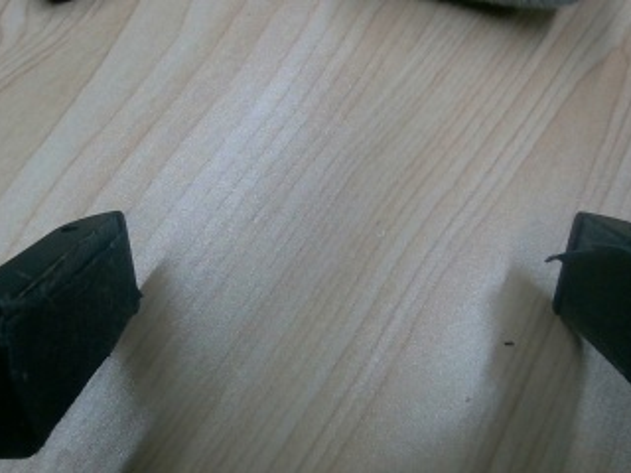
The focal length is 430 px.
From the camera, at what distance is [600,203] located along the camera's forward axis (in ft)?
0.34

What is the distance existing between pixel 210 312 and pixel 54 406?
0.122 feet

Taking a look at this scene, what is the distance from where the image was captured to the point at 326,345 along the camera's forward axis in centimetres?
9.2

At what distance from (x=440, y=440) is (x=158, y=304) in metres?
0.07

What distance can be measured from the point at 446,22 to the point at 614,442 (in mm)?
116

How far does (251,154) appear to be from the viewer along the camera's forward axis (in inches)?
4.33

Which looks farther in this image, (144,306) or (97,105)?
(97,105)

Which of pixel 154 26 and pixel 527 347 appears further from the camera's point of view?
pixel 154 26

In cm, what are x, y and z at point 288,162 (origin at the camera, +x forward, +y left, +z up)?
(10.9, 0.7, 1.9)

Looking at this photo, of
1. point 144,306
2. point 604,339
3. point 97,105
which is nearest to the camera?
point 604,339

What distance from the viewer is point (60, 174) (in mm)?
108

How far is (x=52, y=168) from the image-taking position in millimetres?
108

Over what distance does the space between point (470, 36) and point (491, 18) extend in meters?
0.01

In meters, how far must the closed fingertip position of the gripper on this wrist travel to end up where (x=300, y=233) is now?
0.02

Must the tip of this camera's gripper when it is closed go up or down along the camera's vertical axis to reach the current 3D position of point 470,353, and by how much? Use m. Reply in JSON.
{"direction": "down", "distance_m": 0.023}

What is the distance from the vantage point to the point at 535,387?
89 millimetres

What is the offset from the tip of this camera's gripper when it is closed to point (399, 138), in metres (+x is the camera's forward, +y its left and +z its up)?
(0.000, -0.012, 0.028)

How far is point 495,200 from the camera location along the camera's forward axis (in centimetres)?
10.5

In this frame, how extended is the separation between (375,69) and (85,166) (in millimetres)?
82

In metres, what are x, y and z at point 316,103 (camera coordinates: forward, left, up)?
(0.116, 0.000, 0.036)

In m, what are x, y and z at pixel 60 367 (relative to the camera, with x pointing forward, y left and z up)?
(0.063, 0.038, -0.019)

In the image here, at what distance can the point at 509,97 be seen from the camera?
0.12m

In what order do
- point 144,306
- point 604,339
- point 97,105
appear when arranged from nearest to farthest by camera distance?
point 604,339, point 144,306, point 97,105

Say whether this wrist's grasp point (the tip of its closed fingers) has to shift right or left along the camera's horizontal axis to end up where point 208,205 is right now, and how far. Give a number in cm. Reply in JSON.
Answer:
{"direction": "left", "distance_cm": 3.6}

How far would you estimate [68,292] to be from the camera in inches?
2.53

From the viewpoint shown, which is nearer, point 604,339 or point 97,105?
point 604,339

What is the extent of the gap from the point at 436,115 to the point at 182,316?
0.270ft
